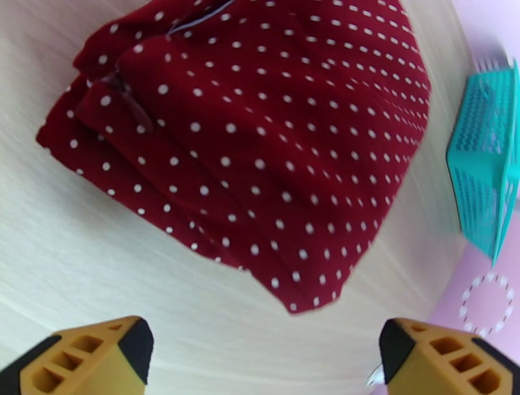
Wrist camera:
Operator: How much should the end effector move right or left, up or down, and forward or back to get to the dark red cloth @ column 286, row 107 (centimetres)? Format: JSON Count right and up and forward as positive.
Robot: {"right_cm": 0.8, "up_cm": 6.9, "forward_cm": 6.3}
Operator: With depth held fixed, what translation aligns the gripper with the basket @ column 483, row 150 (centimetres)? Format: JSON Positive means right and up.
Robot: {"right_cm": 27.0, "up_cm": 3.1}
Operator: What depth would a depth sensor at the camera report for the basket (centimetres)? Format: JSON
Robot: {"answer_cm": 24.3}
